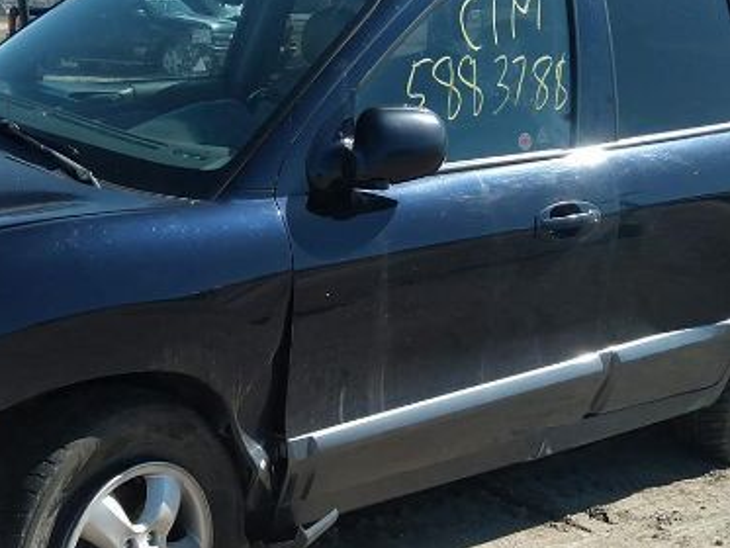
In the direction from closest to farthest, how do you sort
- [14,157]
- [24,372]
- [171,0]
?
1. [24,372]
2. [14,157]
3. [171,0]

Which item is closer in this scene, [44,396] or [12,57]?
[44,396]

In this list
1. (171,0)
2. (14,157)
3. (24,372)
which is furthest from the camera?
(171,0)

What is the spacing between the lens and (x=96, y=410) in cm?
289

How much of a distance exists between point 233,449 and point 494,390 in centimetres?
93

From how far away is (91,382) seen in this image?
2924 millimetres

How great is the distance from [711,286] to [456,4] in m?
1.45

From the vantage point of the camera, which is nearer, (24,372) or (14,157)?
(24,372)

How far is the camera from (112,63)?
3813 mm

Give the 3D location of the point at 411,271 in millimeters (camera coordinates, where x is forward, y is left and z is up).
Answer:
(3444, -125, 6)

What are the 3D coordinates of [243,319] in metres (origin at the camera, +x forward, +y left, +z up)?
(3.09, 0.31, -0.12)

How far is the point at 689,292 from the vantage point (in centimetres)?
438

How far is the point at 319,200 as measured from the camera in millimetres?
3267

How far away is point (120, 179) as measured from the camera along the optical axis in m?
3.22

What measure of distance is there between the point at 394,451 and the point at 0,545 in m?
1.23

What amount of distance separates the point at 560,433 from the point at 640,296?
0.52 meters

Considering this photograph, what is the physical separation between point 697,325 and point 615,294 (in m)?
0.52

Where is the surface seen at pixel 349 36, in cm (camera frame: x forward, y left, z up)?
(345, 5, 65)

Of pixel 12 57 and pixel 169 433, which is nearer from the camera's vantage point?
pixel 169 433

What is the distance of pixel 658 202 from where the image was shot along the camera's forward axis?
13.6 feet

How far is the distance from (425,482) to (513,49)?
1.33 metres

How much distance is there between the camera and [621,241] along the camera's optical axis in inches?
159

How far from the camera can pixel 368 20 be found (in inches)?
137
